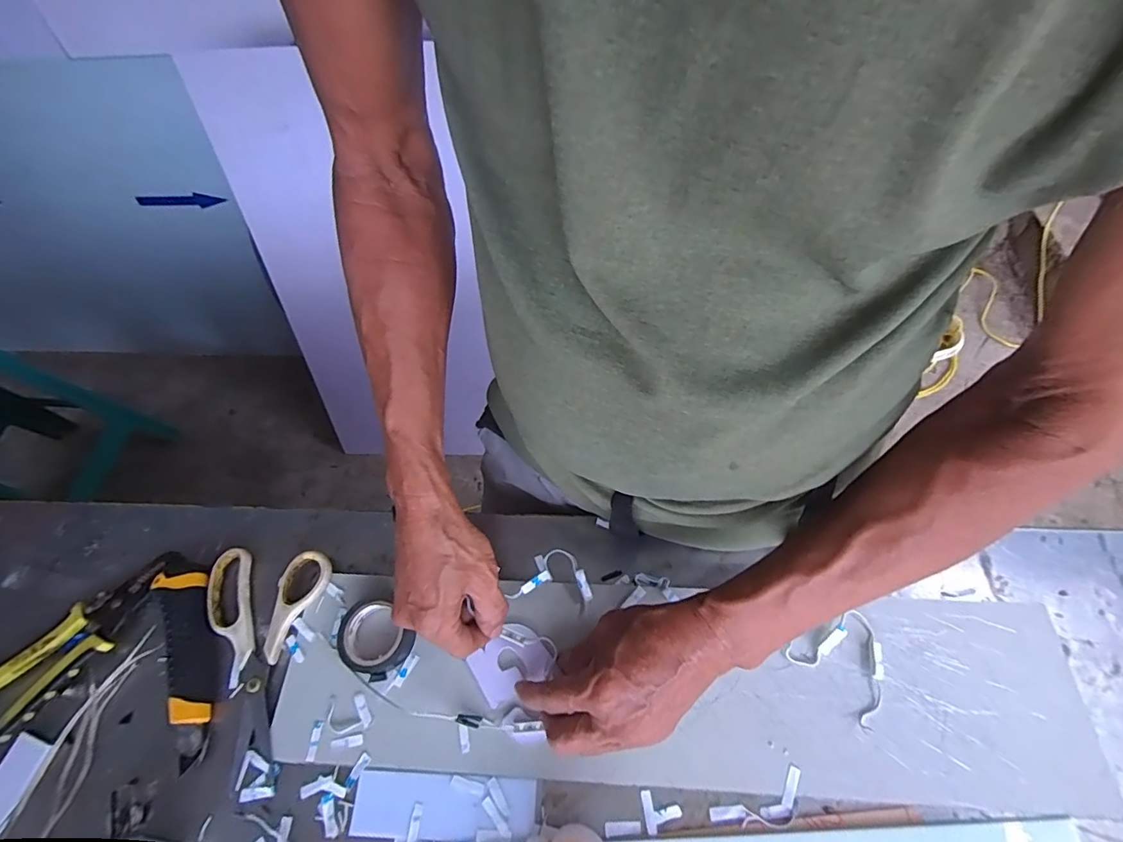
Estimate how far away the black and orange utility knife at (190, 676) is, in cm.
41.8
